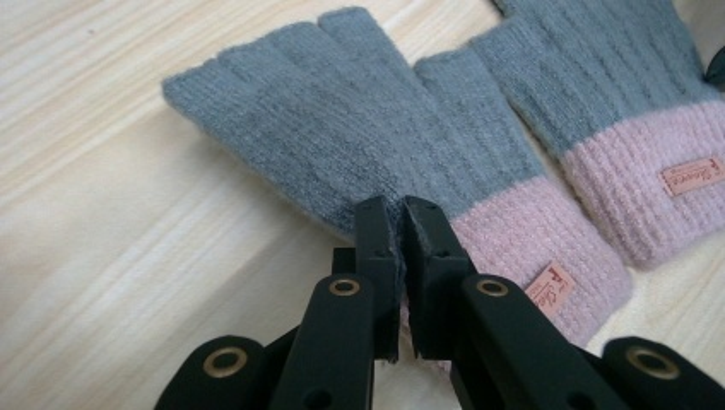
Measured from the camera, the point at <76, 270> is 12.5 cm away.
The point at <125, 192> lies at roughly 13.3 cm from the camera.
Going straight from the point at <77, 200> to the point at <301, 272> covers 8.3 cm.
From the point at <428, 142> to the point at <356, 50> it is 4.7 cm.
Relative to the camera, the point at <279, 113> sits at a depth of 11.8 cm.
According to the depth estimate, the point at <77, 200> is 13.1 cm from the camera.
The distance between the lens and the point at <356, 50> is 14.4 cm.
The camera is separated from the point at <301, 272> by 13.4 cm.
